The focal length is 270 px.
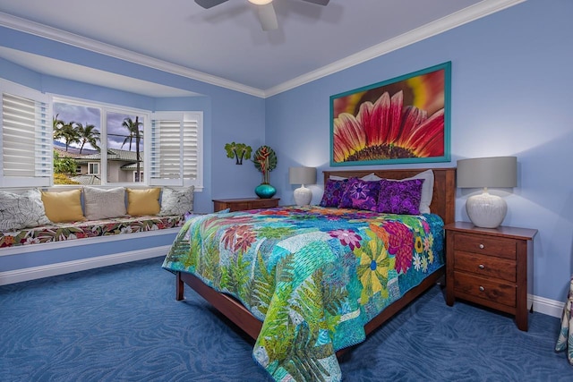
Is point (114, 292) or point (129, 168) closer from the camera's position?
point (114, 292)

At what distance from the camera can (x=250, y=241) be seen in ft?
5.57

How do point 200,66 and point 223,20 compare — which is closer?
point 223,20

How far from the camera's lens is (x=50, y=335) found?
6.44ft

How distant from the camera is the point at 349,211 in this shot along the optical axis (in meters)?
2.90

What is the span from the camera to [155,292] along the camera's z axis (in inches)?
107

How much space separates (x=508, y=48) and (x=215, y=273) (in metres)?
3.22

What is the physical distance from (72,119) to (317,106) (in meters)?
3.68

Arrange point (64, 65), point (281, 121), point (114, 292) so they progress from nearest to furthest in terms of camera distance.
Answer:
point (114, 292)
point (64, 65)
point (281, 121)

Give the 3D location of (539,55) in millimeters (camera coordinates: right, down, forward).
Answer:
(2172, -1169, 2332)

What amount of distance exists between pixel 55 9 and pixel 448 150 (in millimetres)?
4246

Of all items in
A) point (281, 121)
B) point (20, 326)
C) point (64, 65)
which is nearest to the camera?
point (20, 326)

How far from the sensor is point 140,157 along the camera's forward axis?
182 inches

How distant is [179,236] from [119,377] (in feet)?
3.73

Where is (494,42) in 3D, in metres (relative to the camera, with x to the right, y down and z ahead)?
(1.97, -1.40, 2.56)

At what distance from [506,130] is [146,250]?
4506mm

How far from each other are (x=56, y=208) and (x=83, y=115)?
1.52 meters

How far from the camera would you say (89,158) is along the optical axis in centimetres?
416

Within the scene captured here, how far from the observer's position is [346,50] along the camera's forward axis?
3.55 metres

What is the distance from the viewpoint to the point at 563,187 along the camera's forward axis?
7.27 ft

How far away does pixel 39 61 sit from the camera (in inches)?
125

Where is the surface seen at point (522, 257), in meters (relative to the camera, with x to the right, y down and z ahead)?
(1.73, 0.49, 1.99)

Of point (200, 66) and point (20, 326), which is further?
point (200, 66)
